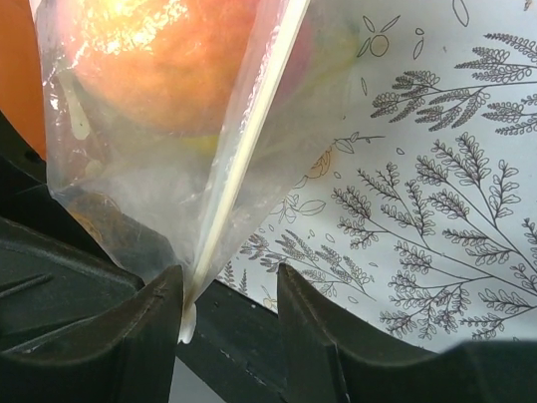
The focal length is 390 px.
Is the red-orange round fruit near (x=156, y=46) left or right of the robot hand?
Left
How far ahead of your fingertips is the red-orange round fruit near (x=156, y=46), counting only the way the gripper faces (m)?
About 0.031 meters
